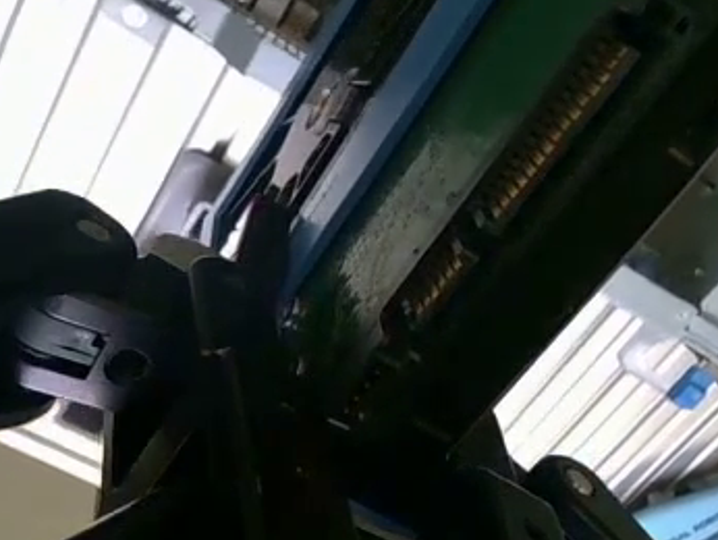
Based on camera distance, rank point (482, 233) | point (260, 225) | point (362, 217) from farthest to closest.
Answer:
point (260, 225) → point (362, 217) → point (482, 233)

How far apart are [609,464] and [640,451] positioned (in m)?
0.024

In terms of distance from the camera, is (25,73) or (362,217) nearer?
(362,217)

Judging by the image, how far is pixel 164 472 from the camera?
0.317 ft

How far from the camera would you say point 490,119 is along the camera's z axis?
10.5cm

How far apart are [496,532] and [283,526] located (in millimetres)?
31

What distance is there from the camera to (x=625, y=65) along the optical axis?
0.308 ft

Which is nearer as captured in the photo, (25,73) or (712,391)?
(25,73)

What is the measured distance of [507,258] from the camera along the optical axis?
10.1cm

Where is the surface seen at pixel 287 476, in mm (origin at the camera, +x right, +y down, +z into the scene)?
(-8, 22, 85)

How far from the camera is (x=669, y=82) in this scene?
9.3 cm

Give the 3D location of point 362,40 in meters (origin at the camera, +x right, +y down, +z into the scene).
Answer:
(0.000, -0.045, 0.163)

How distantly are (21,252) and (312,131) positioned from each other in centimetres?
7.7

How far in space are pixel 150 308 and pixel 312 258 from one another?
0.031 m

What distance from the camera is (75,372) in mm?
107

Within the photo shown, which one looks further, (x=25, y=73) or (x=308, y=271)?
(x=25, y=73)

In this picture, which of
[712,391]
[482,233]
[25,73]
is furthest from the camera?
[712,391]

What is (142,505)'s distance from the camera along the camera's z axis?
0.082 metres

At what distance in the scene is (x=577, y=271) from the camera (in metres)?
0.102

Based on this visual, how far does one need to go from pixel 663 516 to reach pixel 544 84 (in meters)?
0.582

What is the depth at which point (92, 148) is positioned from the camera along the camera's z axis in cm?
50.3

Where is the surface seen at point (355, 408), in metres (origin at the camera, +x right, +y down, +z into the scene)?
(-0.001, 0.018, 0.109)

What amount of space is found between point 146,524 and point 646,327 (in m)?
0.361
